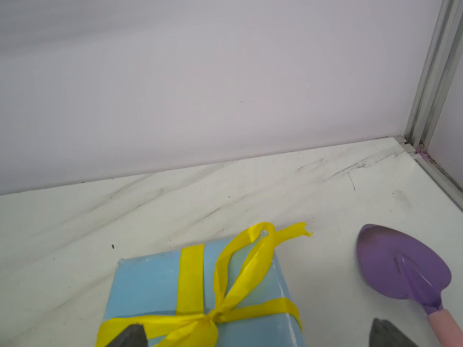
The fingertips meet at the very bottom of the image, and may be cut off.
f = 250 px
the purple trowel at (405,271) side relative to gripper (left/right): right
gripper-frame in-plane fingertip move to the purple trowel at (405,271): right: 137 mm, down: 69 mm
